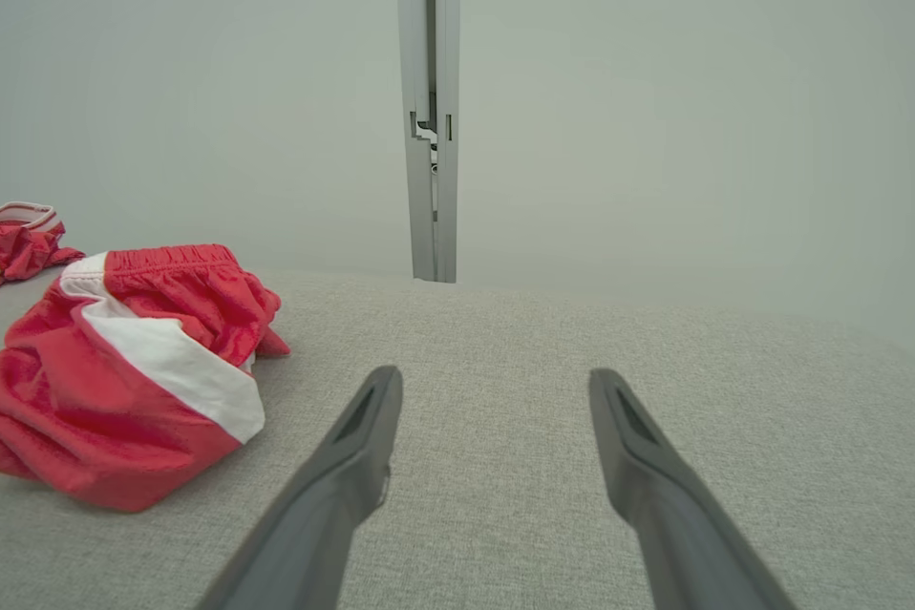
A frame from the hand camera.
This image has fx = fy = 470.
please estimate depth for the garment near 119,402
I need it in cm. 21.4
Give me the width of the garment near 119,402, please. I need it in cm. 13.5
